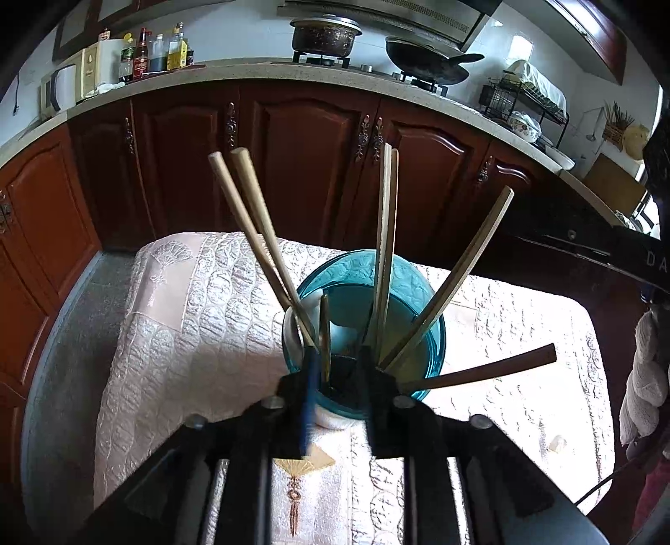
Query: The point at (255, 282) and the point at (200, 315): distance? In millimeters, please. Number only.
Result: 77
Query: Would you say the point at (395, 317) or the point at (255, 282) is farther from the camera?
Result: point at (255, 282)
Query: Can you estimate how far the point at (385, 174) is from the point at (441, 162)? In millimeters, please. Number only.
Result: 714
Query: So is the point at (314, 283) further from the camera than 120mm, would you say? Write 1 for yes and 0 for no.
Result: 1
Query: The point at (385, 174) and the point at (441, 162): which of them is farther from the lens?
Result: point at (441, 162)
Query: What's the distance from my viewpoint to the point at (200, 315)? In millimeters, please. Number only.
Result: 264
